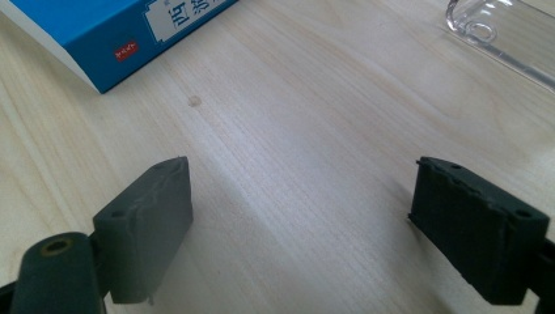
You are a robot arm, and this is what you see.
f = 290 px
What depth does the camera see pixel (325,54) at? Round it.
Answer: Roughly 6 inches.
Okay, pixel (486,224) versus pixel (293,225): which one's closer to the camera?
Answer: I'd say pixel (486,224).
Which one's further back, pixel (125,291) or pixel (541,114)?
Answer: Pixel (541,114) is the farther one.
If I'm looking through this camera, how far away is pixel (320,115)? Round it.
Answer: Its depth is about 5 inches.
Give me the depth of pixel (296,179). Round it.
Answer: Approximately 4 inches.
